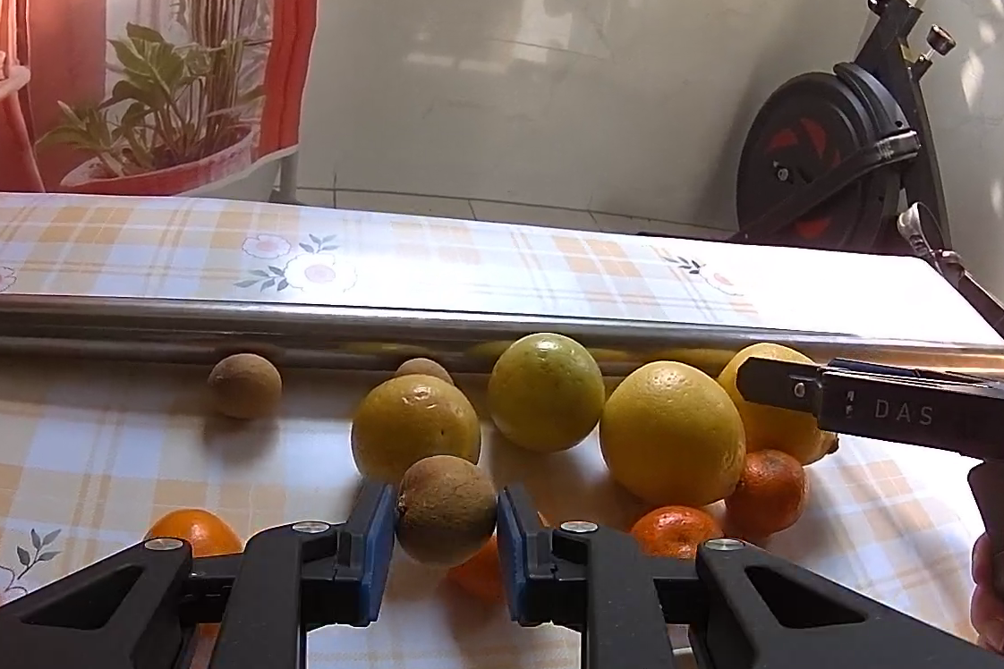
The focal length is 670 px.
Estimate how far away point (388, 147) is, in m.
1.367
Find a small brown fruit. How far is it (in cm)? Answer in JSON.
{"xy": [446, 495], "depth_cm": 14.6}
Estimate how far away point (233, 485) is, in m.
0.235
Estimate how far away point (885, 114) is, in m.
0.948
